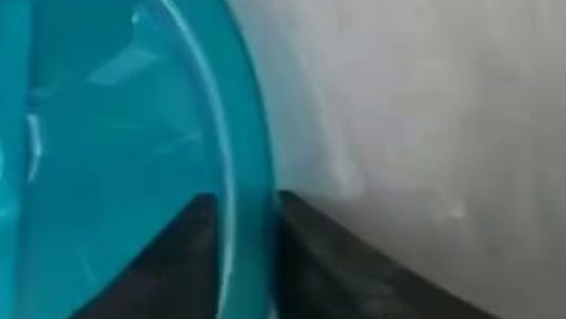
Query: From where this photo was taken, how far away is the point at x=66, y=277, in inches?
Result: 4.8 in.
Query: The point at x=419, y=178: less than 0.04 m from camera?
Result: No.
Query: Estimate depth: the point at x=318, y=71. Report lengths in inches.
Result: 3.9 in.
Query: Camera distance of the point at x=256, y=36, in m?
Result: 0.104 m.
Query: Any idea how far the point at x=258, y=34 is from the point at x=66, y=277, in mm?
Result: 67 mm.
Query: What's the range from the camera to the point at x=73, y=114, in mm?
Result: 121 mm.
